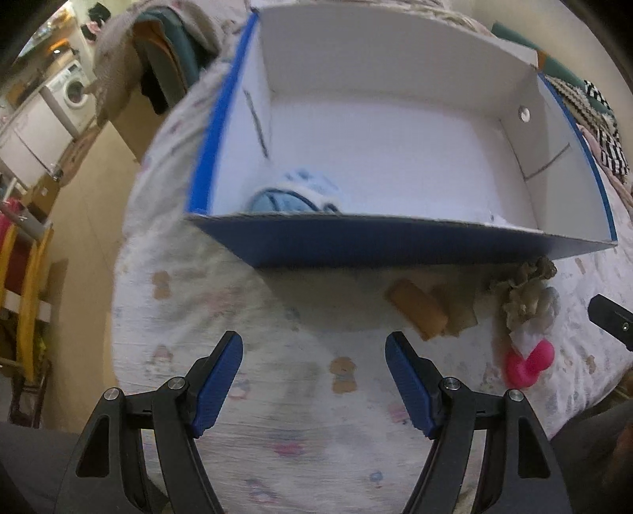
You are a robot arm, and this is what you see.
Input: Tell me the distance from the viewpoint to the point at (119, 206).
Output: 0.847 meters
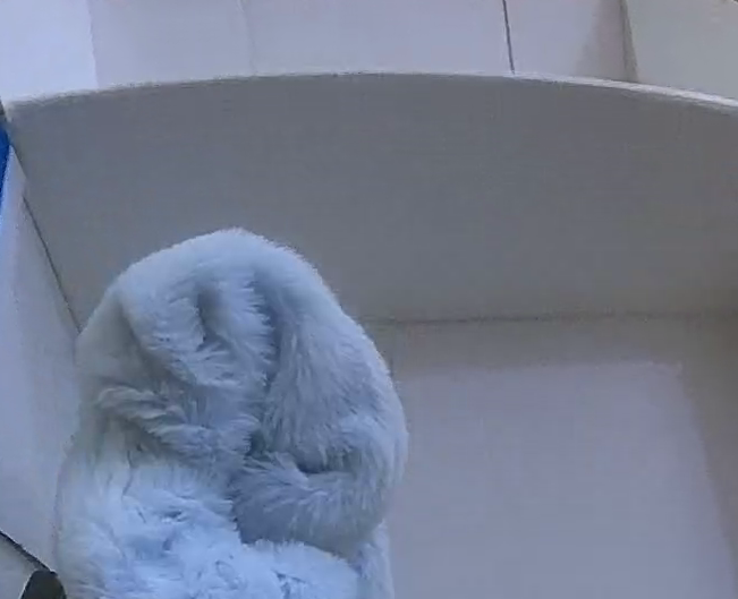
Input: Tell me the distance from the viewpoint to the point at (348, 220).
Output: 0.232 meters
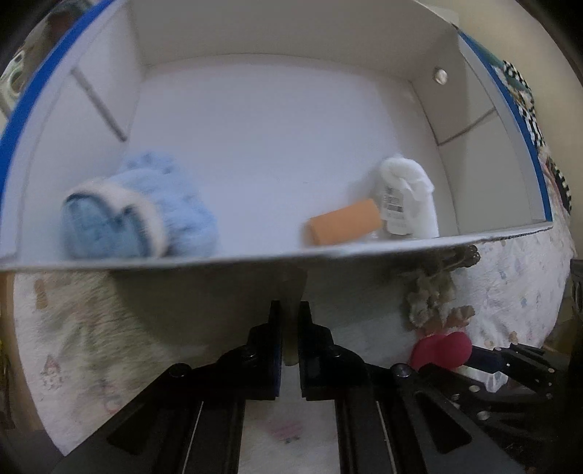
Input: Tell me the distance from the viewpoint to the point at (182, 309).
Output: 0.128 meters
